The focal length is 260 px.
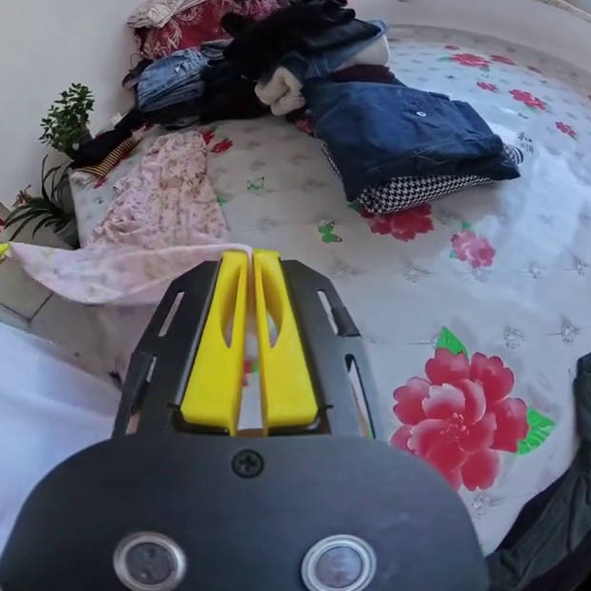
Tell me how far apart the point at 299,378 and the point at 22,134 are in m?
2.298

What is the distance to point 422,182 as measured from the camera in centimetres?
43.8

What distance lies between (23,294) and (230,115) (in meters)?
2.461

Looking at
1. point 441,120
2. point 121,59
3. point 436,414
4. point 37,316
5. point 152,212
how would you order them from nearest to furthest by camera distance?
point 436,414
point 441,120
point 152,212
point 121,59
point 37,316

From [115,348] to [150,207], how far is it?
462 mm

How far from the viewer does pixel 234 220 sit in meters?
0.601

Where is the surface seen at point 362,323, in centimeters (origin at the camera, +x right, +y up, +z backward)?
(11.0, -4.5, -43.3)

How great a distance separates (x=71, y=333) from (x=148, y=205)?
5.451 ft

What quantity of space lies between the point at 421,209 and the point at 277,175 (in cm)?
36.7

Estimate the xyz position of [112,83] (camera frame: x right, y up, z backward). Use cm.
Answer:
(-126.7, 152.4, -119.7)

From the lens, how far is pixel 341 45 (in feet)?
1.435

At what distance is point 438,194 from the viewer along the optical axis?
0.476 metres

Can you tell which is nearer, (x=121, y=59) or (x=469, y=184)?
(x=469, y=184)

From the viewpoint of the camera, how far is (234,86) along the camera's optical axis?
747mm

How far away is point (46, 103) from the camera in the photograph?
3.086 feet

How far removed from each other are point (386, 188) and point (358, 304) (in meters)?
0.211

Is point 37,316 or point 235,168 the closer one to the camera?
point 235,168

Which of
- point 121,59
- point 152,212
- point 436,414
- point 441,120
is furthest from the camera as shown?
point 121,59

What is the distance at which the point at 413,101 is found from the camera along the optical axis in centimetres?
46.6

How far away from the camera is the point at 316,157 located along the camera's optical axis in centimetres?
65.3

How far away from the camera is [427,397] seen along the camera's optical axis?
0.360m

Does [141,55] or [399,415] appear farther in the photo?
[141,55]

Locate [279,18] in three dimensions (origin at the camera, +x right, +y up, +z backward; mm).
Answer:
(3, 615, -391)
